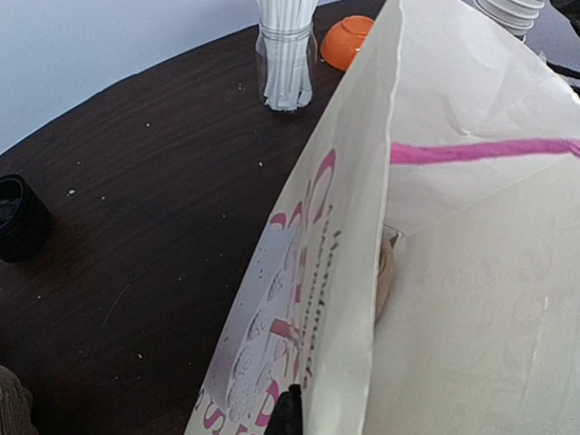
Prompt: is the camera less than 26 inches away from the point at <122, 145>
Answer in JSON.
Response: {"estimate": true}

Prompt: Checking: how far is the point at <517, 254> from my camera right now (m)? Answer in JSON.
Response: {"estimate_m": 0.18}

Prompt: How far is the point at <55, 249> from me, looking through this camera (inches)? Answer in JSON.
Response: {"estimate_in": 14}

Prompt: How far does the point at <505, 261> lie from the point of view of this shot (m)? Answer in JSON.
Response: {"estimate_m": 0.19}

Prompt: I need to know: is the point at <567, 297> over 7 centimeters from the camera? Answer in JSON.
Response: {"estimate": true}

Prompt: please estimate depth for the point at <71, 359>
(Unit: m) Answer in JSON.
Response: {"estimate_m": 0.30}

